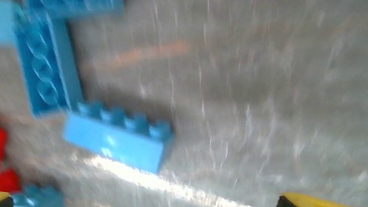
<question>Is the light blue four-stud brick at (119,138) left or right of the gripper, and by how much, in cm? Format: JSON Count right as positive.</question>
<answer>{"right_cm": -1.5}</answer>
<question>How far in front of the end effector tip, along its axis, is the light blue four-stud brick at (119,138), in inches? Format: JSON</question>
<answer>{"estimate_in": 2.7}</answer>
